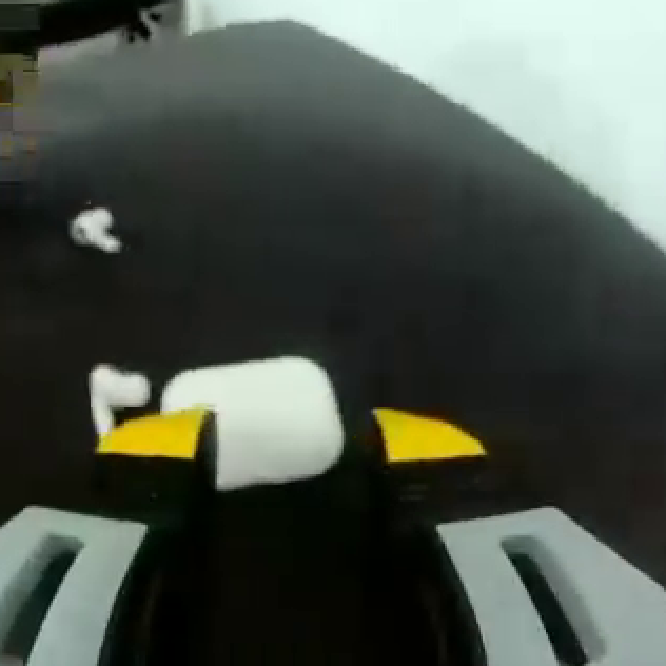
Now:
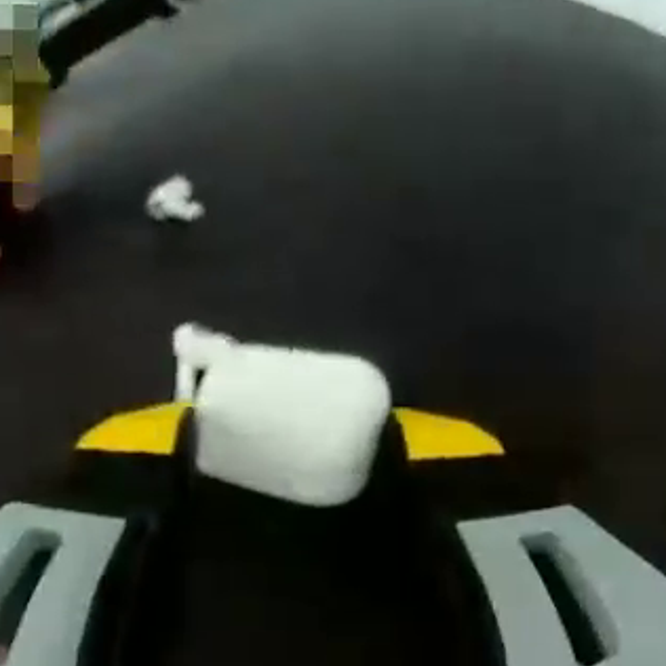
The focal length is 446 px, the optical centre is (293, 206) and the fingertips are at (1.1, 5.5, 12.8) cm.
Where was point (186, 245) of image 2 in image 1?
[103, 275]
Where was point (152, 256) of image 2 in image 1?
[68, 278]
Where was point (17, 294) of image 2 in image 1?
out of view
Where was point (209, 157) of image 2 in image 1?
[143, 194]
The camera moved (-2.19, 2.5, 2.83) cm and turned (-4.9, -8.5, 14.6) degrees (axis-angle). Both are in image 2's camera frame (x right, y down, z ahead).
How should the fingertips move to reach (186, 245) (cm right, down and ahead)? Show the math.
Match in image 1: (103, 275)
Lens distortion: too large to triangulate
Depth by eye ≈ 19.7 cm
Right of the camera = (x − centre x) × depth / focal length = (186 − 293) × 19.7 / 446 = -4.7 cm
Down from the camera = (y − centre y) × depth / focal length = (245 − 206) × 19.7 / 446 = 1.7 cm
Offset = (right, down, depth) − fingertips = (-4.7, 1.7, 19.7) − (1.1, 5.5, 12.8) = (-5.8, -3.8, 6.9) cm
Between the fingers? no
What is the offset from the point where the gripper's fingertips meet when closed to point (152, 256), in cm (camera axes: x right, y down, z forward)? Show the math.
Match in image 1: (68, 278)
Lens distortion: too large to triangulate
Depth by eye ≈ 20.0 cm
Right of the camera ≈ -6.6 cm
Down from the camera ≈ 2.3 cm
Offset = (right, down, depth) − fingertips = (-6.6, 2.3, 20.0) − (1.1, 5.5, 12.8) = (-7.7, -3.2, 7.2) cm
Between the fingers? no
